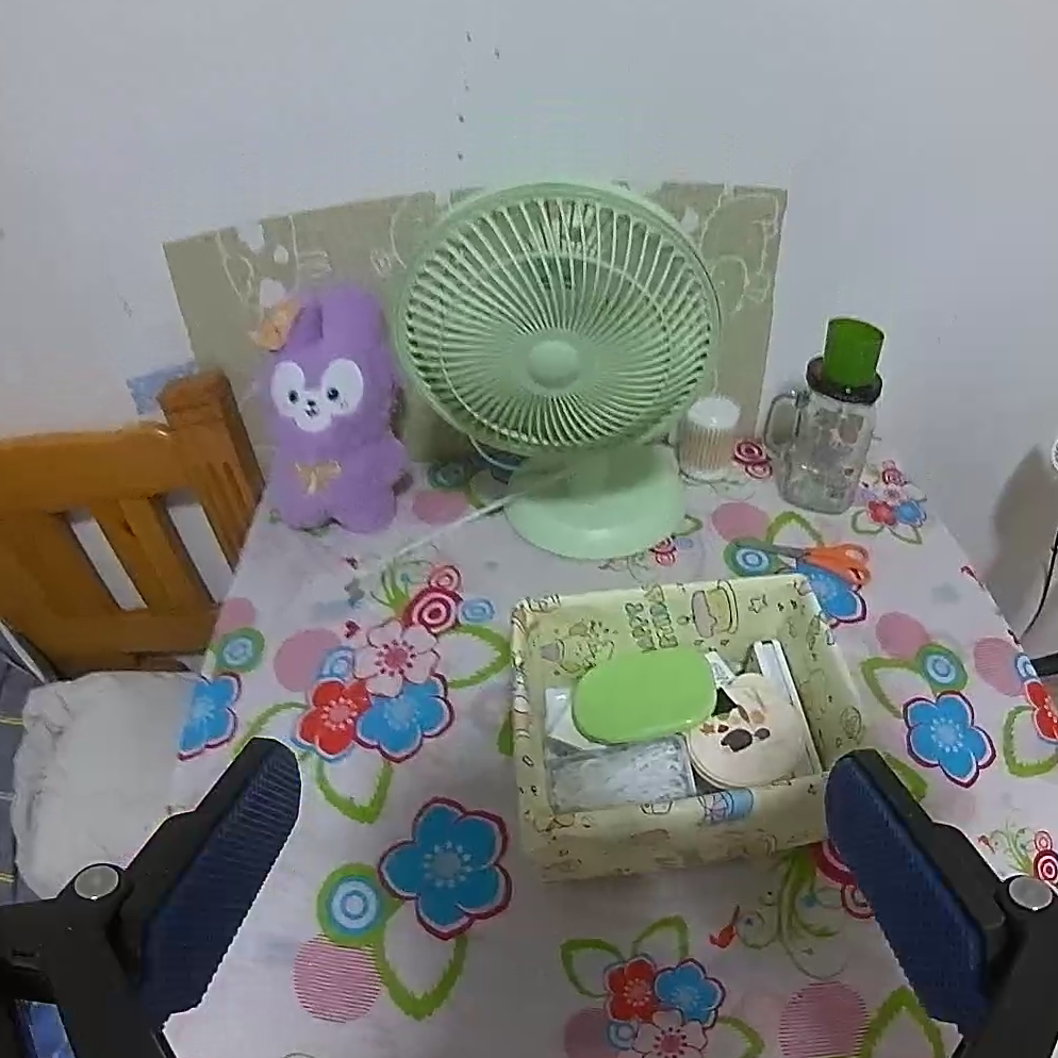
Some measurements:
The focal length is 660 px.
Which way the pale yellow patterned box seen at (559,634) moves to reach the purple plush bunny seen at (328,384), left or right in the image: left.
Left/right direction to push the green desk fan seen at (559,317) to the purple plush bunny seen at (328,384): left.
Toward the pale yellow patterned box seen at (559,634), the green desk fan seen at (559,317) must move in the image in this vertical direction: down.
the on-screen vertical direction for getting the pale yellow patterned box seen at (559,634) to the purple plush bunny seen at (328,384) is up
